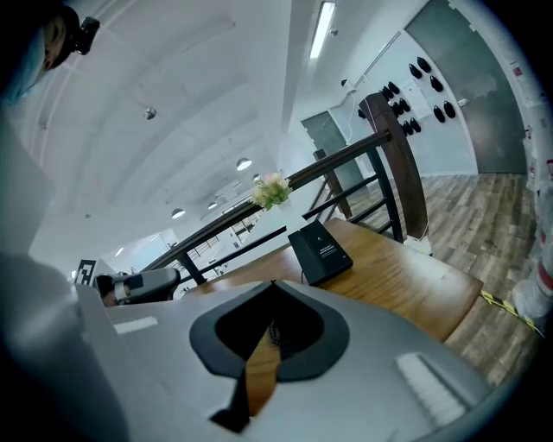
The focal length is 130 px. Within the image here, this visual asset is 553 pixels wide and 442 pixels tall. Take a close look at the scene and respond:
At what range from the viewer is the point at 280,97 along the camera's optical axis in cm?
176.9

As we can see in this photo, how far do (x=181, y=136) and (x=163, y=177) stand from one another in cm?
200.1

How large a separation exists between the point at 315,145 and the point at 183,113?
3.709 m

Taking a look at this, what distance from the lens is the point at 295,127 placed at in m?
3.275

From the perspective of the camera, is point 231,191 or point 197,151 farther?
point 231,191

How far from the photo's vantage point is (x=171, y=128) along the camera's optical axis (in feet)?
8.208

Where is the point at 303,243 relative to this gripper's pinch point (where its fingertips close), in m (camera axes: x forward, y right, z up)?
(0.332, 0.104, -0.031)

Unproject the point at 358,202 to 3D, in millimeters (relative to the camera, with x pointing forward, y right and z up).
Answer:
(2945, 2075, 406)

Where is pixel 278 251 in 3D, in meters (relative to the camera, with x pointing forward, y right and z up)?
(0.694, 0.017, -0.180)

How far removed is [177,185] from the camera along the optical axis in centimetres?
485.1

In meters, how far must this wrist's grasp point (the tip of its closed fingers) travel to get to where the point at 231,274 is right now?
0.728

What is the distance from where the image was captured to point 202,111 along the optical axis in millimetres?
2639

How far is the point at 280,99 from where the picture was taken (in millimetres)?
1839

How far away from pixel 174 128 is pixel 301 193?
3.780m

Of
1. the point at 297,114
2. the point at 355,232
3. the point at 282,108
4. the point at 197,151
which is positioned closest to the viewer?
the point at 355,232

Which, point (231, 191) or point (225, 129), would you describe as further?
point (231, 191)

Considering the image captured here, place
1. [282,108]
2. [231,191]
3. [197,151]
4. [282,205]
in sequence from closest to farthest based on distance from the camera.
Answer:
[282,205] < [282,108] < [197,151] < [231,191]

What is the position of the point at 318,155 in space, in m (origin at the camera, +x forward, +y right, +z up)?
(2.183, 0.783, 1.147)

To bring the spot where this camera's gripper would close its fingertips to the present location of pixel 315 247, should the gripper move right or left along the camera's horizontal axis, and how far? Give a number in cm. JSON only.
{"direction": "right", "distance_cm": 13.8}

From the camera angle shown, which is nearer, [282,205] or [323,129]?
[282,205]

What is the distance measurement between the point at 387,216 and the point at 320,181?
1.393m

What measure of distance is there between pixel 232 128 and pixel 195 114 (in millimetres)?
1444

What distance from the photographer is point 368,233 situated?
415 mm

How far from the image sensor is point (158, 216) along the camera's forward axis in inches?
193.89

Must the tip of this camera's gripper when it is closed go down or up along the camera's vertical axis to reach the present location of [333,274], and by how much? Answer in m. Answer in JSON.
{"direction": "down", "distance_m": 0.105}

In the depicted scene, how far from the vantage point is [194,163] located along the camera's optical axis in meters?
4.434

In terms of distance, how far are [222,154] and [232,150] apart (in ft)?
1.537
